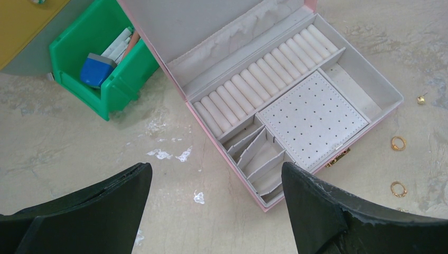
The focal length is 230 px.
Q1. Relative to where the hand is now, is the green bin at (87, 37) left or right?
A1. left

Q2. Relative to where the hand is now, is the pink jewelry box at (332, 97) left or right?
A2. right

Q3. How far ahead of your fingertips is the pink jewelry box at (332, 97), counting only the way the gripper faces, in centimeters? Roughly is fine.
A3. About 15cm, forward only.

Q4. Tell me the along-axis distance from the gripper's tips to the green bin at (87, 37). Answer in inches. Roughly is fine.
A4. Something like 11in.

